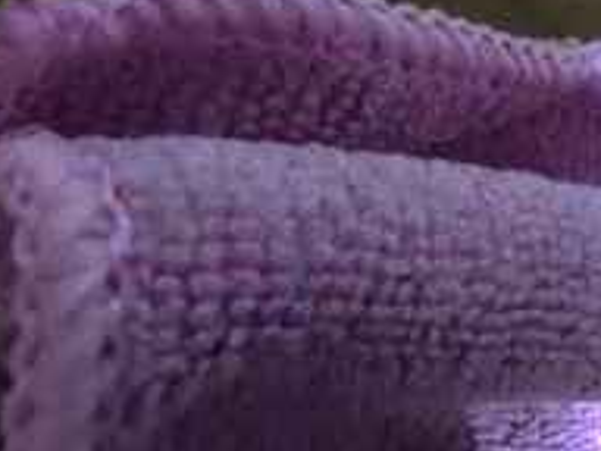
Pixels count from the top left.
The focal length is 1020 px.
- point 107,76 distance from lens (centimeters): 7.1
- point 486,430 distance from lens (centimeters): 9.3
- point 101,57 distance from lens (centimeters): 7.0
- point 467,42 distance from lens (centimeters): 8.8
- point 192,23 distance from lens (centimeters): 7.3
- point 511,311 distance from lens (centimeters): 8.5
